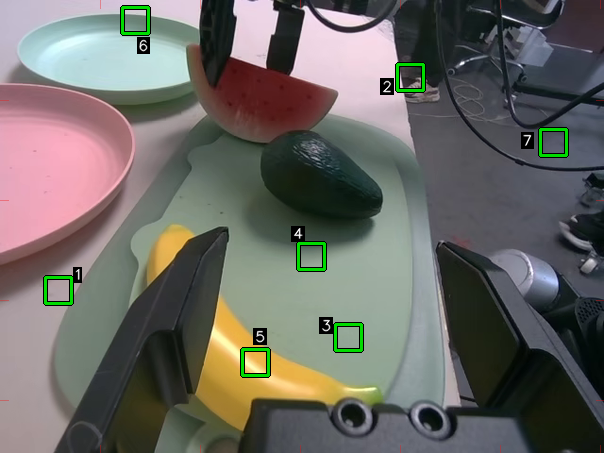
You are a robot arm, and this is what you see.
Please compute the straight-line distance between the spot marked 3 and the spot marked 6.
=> about 16.9 inches
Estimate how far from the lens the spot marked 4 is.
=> about 9.1 inches
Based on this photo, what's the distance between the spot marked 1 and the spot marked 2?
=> about 87.2 inches
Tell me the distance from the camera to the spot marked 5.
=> about 6.0 inches
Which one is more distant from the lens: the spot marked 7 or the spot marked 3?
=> the spot marked 7
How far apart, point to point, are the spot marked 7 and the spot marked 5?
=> about 86.9 inches
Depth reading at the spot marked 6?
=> about 16.6 inches
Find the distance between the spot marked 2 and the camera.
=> about 82.3 inches
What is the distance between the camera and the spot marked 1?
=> about 7.8 inches
